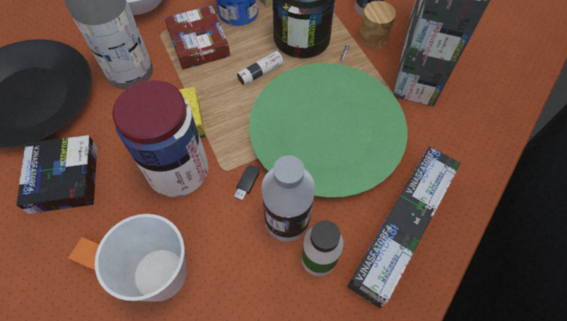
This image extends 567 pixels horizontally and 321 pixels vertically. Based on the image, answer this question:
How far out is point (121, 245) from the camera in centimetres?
46.8

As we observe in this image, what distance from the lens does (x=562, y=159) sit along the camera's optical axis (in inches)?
34.14

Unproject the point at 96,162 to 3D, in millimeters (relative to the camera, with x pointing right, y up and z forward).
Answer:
(-246, -2, 572)

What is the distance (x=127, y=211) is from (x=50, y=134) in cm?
15.2

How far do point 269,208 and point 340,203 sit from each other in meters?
0.130

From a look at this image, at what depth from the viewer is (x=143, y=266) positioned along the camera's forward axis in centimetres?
50.5

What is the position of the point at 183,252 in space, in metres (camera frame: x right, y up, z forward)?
(-0.101, -0.093, 0.435)

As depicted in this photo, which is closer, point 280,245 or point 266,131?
point 280,245

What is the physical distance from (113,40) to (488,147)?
0.516 metres

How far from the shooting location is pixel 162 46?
669 millimetres

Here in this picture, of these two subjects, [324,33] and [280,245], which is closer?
[280,245]

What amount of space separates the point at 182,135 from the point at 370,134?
0.869 ft

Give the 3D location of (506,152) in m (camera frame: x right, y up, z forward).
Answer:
(0.306, 0.011, 0.582)

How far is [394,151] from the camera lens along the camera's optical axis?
1.857 ft

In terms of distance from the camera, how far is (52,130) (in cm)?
57.5

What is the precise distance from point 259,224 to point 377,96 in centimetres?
24.9

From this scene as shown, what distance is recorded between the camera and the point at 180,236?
0.443 metres

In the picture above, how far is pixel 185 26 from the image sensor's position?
2.132ft

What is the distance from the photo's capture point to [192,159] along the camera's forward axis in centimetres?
49.6

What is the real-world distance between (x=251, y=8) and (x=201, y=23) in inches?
3.18
